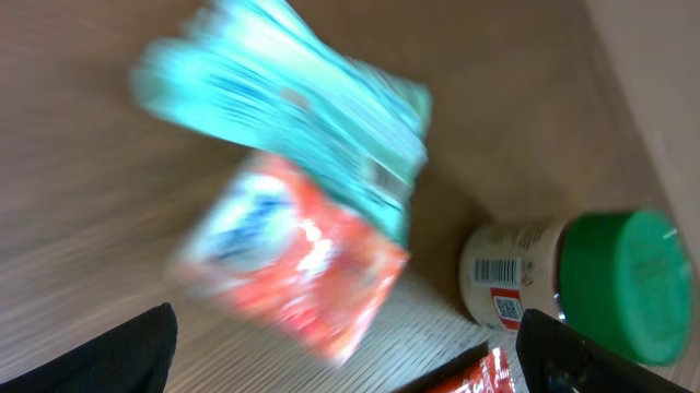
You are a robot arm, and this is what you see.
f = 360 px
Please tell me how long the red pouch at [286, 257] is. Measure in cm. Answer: 7.6
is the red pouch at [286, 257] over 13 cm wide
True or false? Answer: False
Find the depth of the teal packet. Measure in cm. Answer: 13.5
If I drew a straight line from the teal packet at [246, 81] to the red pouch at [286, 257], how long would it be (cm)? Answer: 6.9
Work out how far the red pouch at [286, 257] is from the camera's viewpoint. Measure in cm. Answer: 13.7
